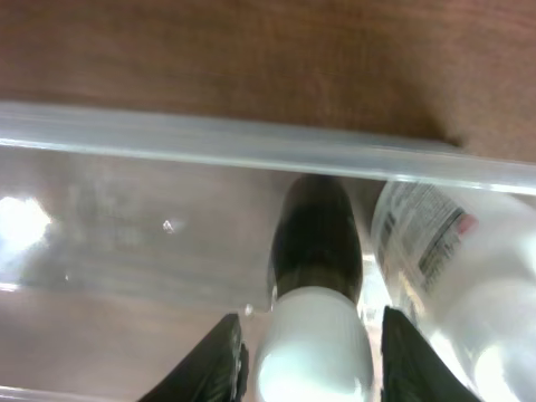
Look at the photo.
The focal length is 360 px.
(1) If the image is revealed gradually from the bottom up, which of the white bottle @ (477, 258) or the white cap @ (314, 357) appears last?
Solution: the white bottle
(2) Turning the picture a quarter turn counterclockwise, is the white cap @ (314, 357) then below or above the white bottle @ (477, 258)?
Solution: below
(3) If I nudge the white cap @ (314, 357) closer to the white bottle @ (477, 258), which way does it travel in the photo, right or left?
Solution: right
